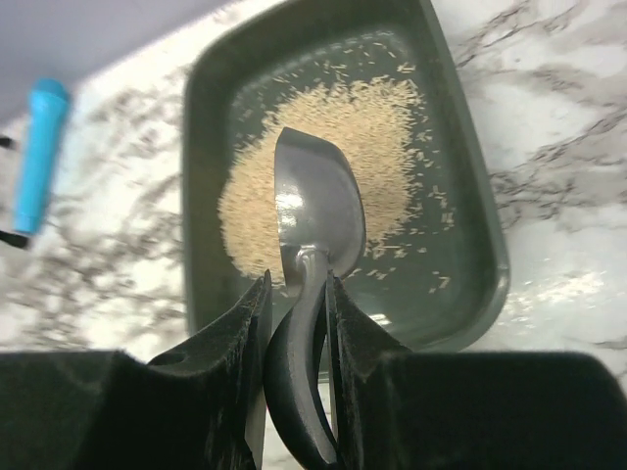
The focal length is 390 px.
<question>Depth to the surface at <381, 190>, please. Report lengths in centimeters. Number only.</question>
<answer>35.2</answer>
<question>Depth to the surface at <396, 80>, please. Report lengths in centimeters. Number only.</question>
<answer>37.9</answer>
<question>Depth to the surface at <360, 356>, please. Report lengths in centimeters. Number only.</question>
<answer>7.6</answer>
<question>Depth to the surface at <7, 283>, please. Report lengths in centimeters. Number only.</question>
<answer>53.5</answer>
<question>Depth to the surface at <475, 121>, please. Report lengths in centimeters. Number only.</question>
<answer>34.1</answer>
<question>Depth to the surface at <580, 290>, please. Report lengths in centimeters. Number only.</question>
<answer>27.7</answer>
